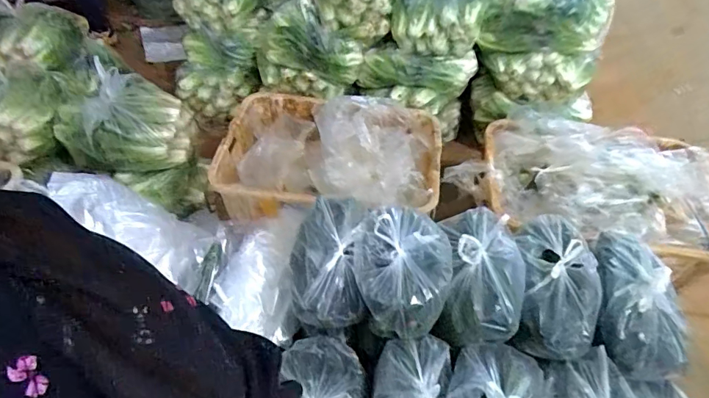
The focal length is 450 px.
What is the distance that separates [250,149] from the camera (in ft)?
4.971

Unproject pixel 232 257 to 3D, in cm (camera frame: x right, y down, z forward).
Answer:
(-34.1, 16.3, 123.7)

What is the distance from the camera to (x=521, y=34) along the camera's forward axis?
1.628 metres

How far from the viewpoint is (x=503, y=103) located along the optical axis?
1785mm

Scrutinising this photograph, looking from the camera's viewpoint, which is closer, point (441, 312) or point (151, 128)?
point (441, 312)

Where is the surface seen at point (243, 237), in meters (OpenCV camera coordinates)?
(-0.316, 0.110, 1.260)

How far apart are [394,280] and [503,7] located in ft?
3.900

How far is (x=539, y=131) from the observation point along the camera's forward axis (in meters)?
1.440

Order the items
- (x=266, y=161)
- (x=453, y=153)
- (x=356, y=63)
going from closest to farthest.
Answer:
(x=266, y=161) → (x=356, y=63) → (x=453, y=153)

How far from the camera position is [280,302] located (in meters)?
1.141

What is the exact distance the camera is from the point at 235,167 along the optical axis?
1.434m

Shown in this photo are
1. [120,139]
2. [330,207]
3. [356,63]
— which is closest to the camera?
[330,207]

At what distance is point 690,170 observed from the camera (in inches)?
50.35

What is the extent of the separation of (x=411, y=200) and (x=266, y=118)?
62.5 cm

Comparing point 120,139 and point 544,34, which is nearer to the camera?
point 120,139

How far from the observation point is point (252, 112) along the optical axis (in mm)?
1563

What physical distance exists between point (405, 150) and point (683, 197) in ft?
2.699

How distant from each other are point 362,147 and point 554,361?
2.540 ft

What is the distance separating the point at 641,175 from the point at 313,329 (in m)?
1.031

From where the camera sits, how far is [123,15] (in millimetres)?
2413

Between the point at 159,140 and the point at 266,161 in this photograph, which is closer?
the point at 159,140

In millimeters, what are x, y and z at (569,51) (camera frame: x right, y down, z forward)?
(778, -535, 1633)

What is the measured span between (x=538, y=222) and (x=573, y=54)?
0.857m
